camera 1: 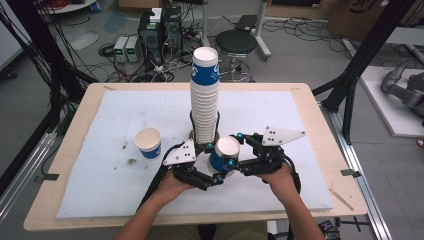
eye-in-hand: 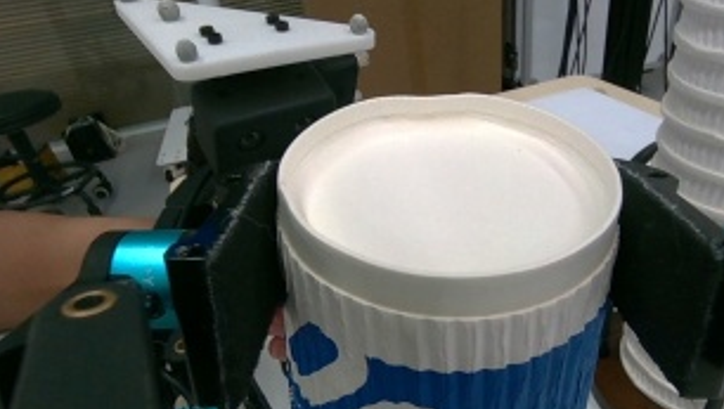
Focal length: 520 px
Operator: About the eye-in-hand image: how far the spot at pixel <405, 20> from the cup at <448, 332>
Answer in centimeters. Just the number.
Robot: 198.9
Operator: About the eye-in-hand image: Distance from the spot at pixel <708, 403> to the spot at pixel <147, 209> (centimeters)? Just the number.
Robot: 193.9
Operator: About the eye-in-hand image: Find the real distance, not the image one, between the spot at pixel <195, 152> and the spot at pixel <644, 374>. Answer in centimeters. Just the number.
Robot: 23.5
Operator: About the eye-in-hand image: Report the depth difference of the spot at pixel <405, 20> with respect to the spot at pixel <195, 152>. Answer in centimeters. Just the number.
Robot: 173.6
